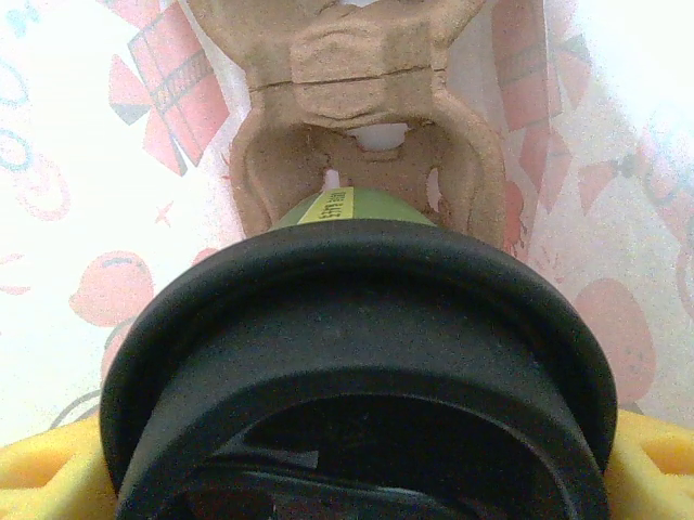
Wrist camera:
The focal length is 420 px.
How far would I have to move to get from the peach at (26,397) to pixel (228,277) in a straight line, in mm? Peach not found.
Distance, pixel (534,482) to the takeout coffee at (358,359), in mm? Approx. 32 millimeters.
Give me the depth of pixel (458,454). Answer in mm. Approx. 66 millimeters.
